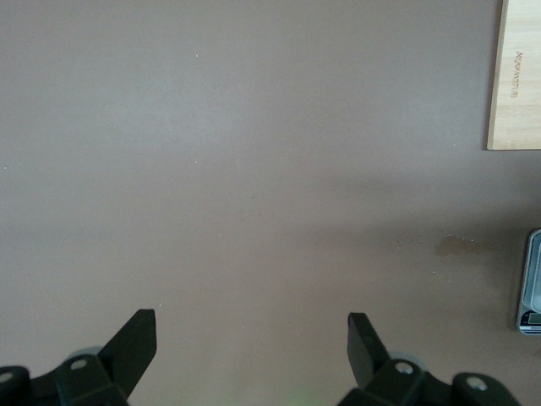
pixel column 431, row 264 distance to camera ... 605 millimetres
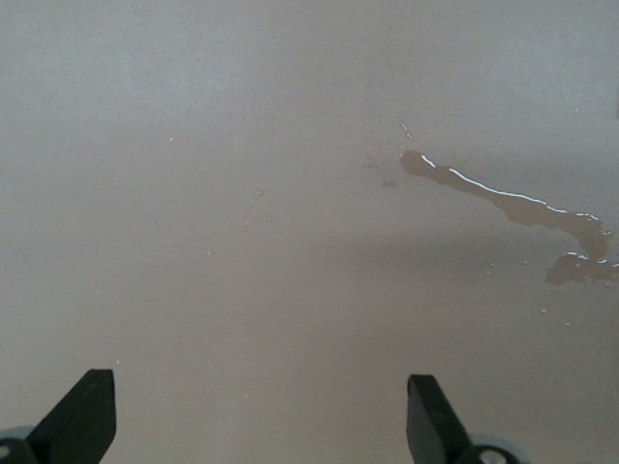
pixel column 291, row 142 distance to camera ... 555 millimetres
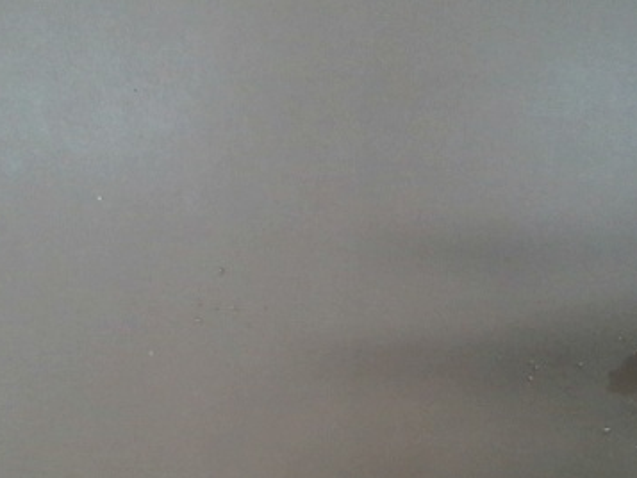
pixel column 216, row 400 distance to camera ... 591 millimetres
